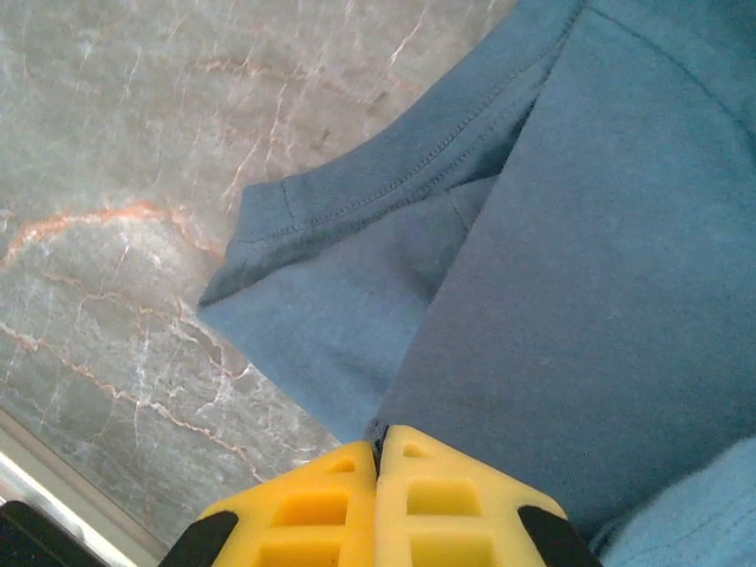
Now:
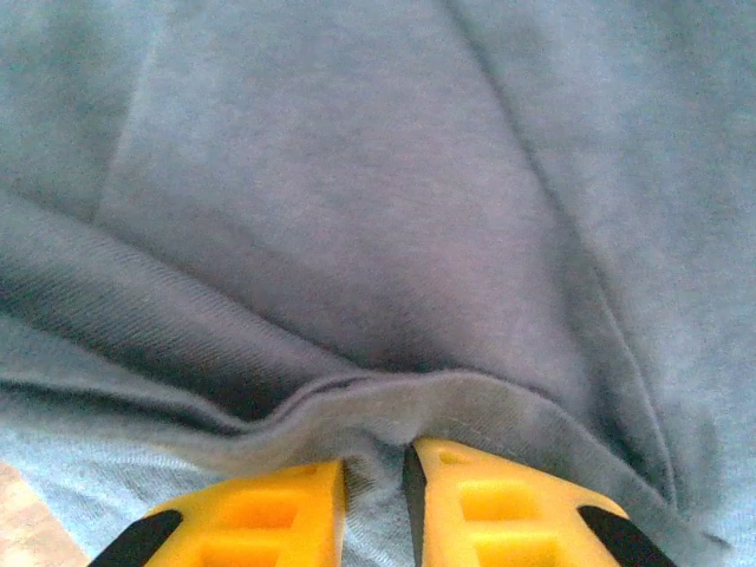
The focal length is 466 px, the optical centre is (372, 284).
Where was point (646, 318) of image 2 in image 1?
out of view
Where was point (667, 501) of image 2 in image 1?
out of view
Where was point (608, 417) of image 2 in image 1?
out of view
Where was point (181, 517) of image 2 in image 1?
on the gripper
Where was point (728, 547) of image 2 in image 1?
out of view
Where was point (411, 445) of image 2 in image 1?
on the gripper
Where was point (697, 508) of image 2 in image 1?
out of view
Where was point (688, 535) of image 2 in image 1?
out of view
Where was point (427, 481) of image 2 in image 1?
on the gripper
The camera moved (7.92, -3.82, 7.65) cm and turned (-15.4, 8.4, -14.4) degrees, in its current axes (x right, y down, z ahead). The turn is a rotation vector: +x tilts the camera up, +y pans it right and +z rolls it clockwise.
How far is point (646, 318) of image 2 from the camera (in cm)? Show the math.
In image 1: out of view, so can't triangulate
Depth ~ 8.4 cm
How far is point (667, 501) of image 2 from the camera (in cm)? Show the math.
In image 1: out of view, so can't triangulate
Depth ~ 9.4 cm
